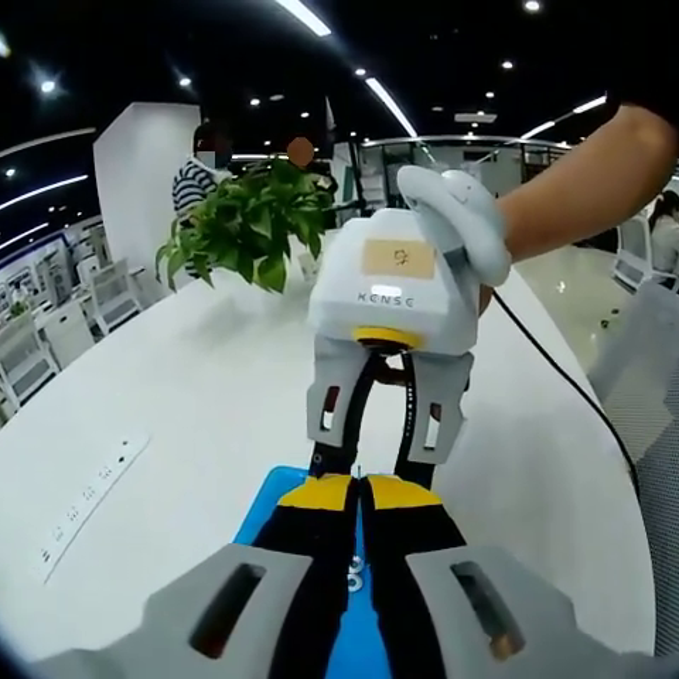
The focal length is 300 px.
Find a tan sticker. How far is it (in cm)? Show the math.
Pixel: (386, 258)
Edge pixels: (364, 257), (433, 260)
Span in pixels = √((433 − 364)² + (260 − 257)²) = 69 px
Real span ≈ 2.4 cm
Distance from the camera = focal length × real span / span in pixels = 300 × 2.4 / 69 = 10.4 cm
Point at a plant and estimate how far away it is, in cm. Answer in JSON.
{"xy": [235, 232], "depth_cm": 50.5}
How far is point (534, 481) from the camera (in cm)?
21.7
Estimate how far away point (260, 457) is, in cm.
29.3
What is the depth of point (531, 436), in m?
0.26
